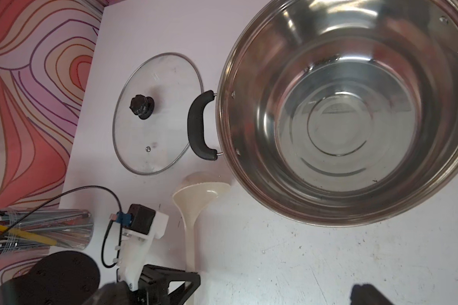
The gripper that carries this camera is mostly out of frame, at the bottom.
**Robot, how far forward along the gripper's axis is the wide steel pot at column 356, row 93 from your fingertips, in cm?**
30.1 cm

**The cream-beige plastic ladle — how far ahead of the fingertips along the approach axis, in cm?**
31.0 cm

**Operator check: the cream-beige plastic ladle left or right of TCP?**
left

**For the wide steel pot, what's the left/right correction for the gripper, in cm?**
right: 15.8 cm

